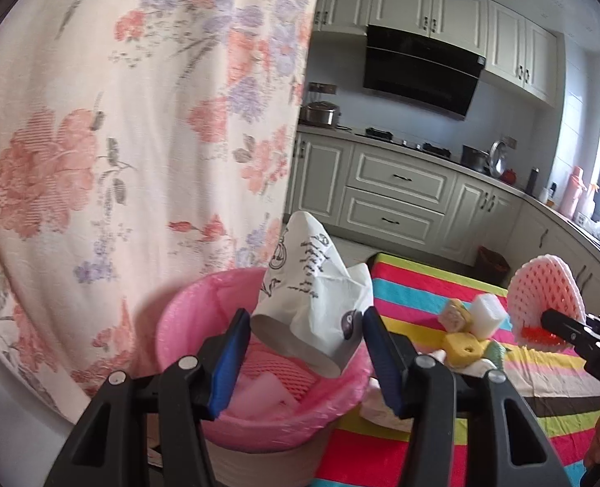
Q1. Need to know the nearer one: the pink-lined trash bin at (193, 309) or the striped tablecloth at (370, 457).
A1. The striped tablecloth

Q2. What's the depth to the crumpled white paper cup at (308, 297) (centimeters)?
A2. 10.5 cm

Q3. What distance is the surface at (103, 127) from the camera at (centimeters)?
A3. 16.4 cm

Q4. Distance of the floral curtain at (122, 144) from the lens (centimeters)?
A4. 20.4 cm

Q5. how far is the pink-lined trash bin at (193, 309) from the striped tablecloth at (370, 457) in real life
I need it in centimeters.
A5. 29.3 cm

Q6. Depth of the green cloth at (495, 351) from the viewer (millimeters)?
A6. 304 mm

